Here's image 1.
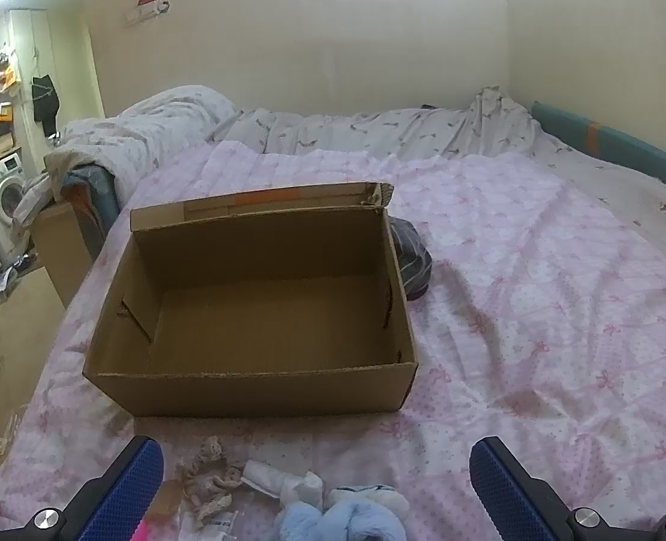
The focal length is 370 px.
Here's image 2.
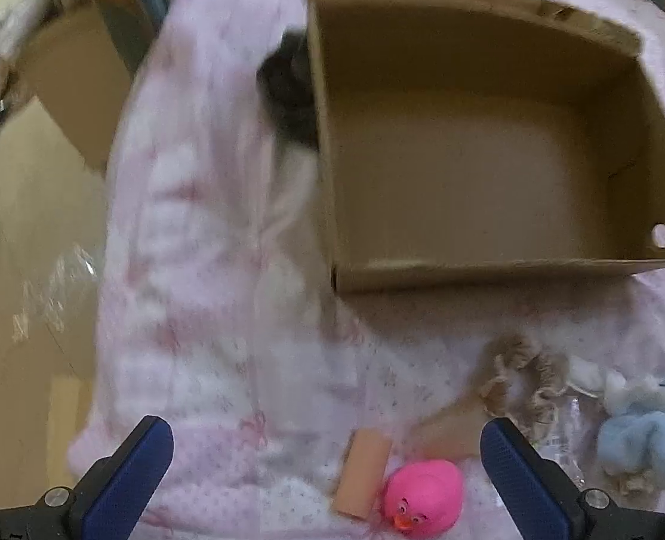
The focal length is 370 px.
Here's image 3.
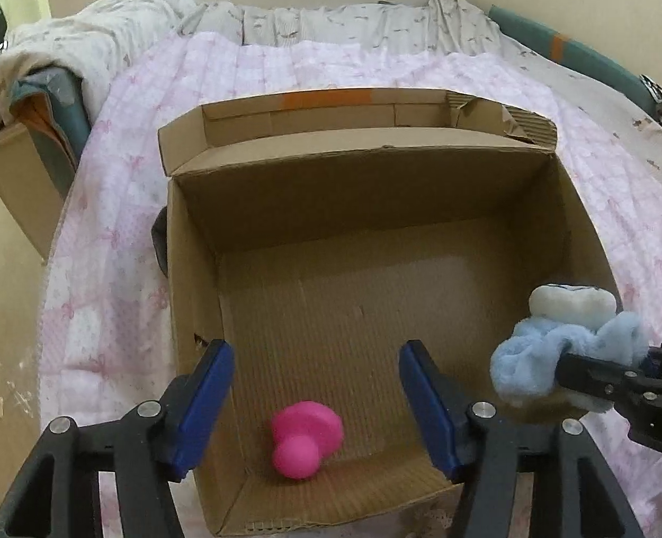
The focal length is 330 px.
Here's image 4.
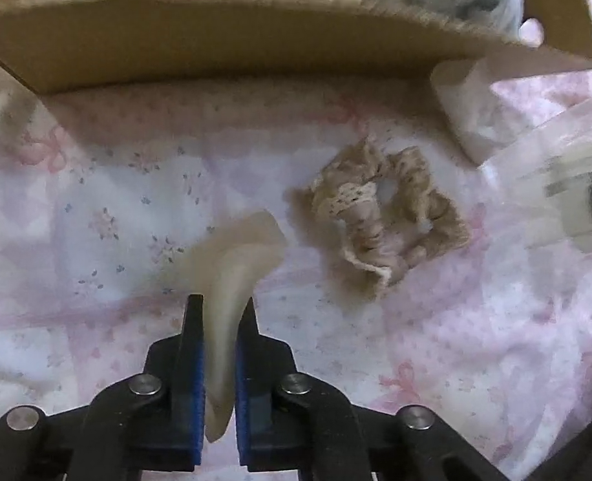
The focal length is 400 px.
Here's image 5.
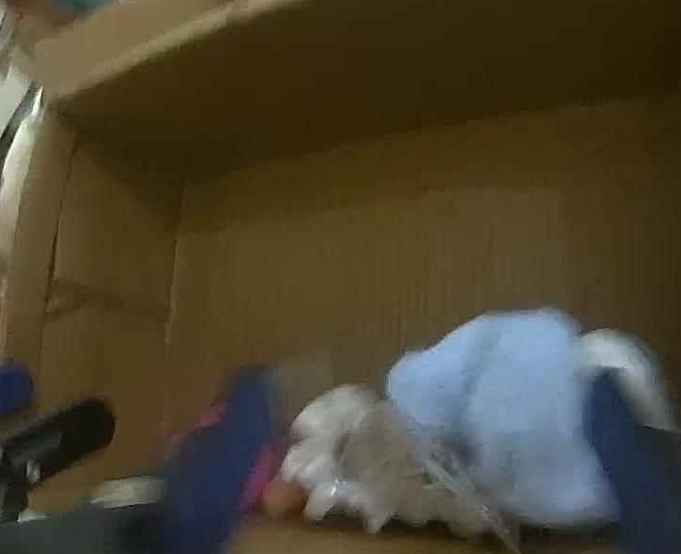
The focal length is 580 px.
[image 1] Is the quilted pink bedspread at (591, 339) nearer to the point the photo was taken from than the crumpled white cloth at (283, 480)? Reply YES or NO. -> NO
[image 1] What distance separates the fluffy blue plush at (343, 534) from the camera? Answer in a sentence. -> The fluffy blue plush at (343, 534) has a depth from the camera of 158 millimetres.
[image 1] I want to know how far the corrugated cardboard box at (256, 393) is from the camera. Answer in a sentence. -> From the lens, the corrugated cardboard box at (256, 393) is about 277 millimetres away.
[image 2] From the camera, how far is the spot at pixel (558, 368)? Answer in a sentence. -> Seen from the camera, the spot at pixel (558, 368) lies at a depth of 201 millimetres.
